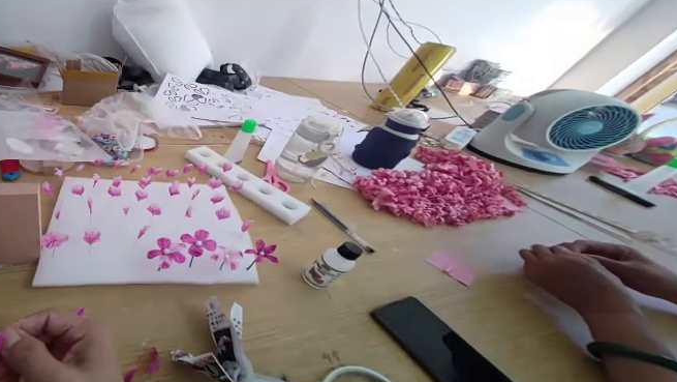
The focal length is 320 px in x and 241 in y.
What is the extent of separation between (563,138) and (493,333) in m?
0.836

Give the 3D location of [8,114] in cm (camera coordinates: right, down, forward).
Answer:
(-55.7, -15.9, 39.6)

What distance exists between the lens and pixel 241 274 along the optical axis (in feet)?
1.440

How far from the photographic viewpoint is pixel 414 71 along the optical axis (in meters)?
1.287

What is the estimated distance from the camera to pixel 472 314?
611 millimetres

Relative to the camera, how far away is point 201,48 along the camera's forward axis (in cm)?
91.1

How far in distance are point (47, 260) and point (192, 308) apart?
181mm

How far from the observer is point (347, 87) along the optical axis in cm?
158.5

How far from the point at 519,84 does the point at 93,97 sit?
7.167 ft

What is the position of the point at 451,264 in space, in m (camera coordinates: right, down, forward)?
(0.147, 0.137, 0.688)

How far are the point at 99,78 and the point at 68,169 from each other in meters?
0.361

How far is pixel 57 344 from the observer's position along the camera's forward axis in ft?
0.702

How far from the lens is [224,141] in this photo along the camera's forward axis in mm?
728

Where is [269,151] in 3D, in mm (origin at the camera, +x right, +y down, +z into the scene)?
(-131, -110, 770)

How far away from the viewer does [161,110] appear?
69.9 centimetres

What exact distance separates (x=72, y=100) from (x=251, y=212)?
0.543m

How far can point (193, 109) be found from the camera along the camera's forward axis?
770mm

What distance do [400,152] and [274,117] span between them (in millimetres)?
321
